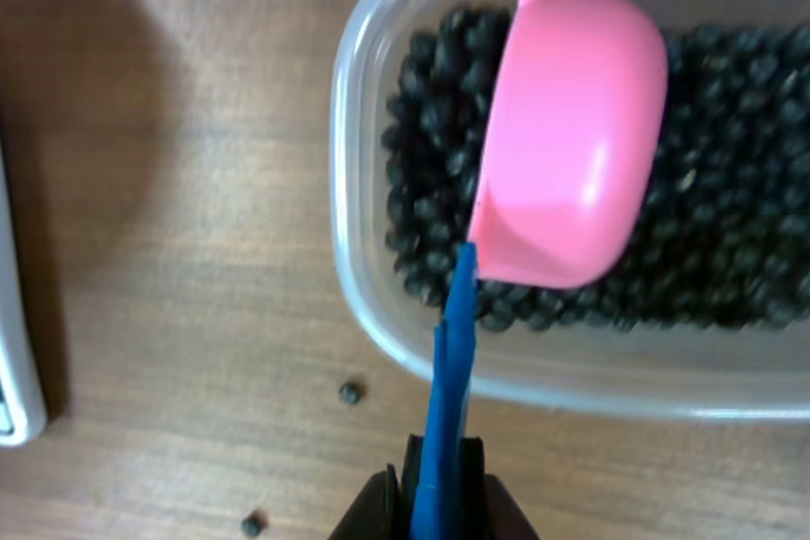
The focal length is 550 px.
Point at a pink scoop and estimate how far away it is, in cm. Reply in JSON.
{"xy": [579, 101], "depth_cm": 13.3}
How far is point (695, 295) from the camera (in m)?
0.169
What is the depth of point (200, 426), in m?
0.248
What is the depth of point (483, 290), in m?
0.165
